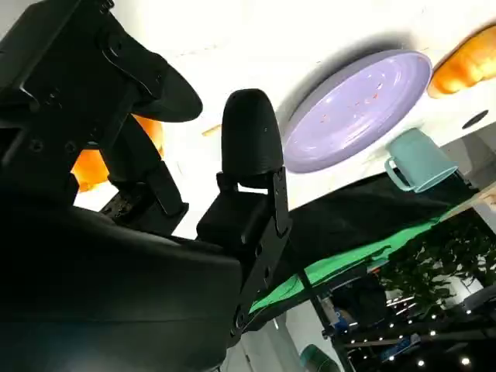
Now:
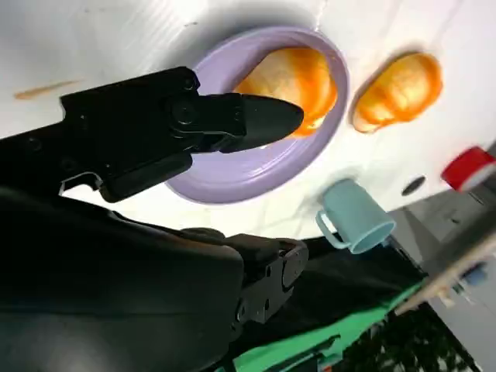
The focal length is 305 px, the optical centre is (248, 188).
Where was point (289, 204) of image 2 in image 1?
[361, 156]
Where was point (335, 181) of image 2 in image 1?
[401, 132]
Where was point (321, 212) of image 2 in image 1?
[389, 160]
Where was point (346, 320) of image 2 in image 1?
[397, 234]
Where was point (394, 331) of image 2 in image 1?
[436, 233]
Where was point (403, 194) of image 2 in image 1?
[464, 127]
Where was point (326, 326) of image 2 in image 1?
[380, 240]
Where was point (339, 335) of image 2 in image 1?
[390, 246]
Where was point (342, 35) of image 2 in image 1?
[429, 33]
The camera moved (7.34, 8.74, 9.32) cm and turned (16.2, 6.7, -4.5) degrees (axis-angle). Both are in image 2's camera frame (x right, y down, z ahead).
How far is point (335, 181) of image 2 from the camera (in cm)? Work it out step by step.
Same point in image 1: (401, 132)
Lens distortion: small
Corrected for the turn = (401, 132) rotated by (-16.2, -6.7, 4.5) degrees = (358, 230)
Shift in y = 230 - 181 = 49 px
Pixels from centre = 230 - 188 = 42 px
Depth = (focal length · move down - pixels from centre · move ahead) / shift = (305 · 8.74 - 42 · 9.32) / 49 = (2665.7 - 391.44) / 49 = 2274.26 / 49 = 46.4 cm
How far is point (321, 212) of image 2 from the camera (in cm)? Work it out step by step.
Same point in image 1: (389, 160)
Lens distortion: small
Corrected for the turn = (389, 160) rotated by (-16.2, -6.7, 4.5) degrees = (348, 256)
Shift in y = 256 - 212 = 44 px
Pixels from centre = 256 - 188 = 68 px
Depth = (focal length · move down - pixels from centre · move ahead) / shift = (305 · 8.74 - 68 · 9.32) / 44 = (2665.7 - 633.76) / 44 = 2031.94 / 44 = 46.2 cm
